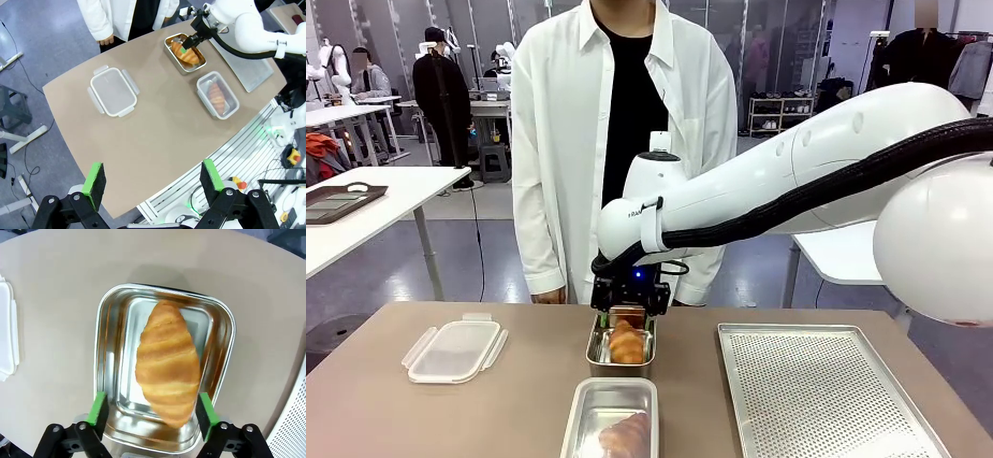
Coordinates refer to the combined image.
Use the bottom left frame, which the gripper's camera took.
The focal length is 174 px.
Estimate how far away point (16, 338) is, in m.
0.246
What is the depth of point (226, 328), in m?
0.152
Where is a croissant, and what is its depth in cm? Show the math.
Location: (168, 370)
Endpoints: (135, 361), (199, 365)
Size in the image = sqrt((199 - 135)^2 + (365 - 361)^2) = 64 px
Physical size ≈ 6.7 cm
Distance = focal length * physical size / size in the image = 174 * 6.7 / 64 = 18.2 cm
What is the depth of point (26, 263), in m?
0.211
